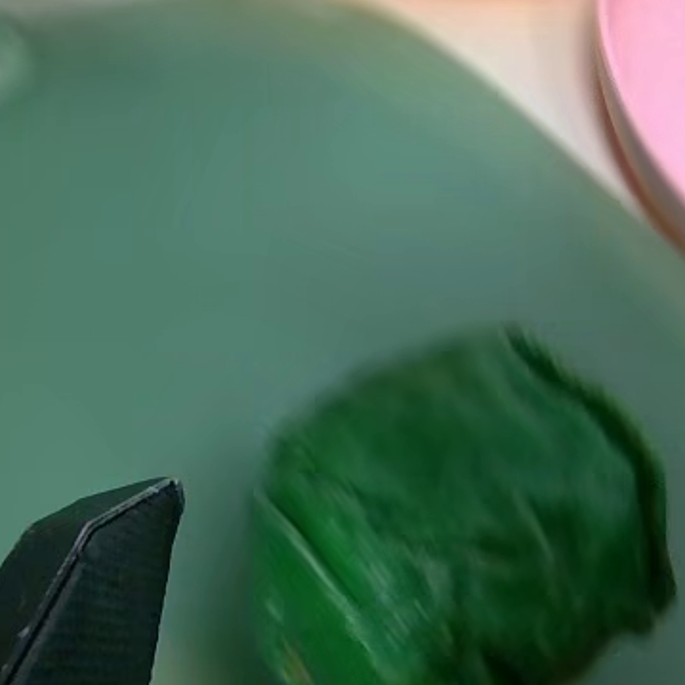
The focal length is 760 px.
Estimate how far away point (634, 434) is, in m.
0.105
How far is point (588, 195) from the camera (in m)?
0.177
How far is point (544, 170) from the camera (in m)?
0.179
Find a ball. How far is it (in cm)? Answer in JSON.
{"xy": [462, 527], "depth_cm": 9.6}
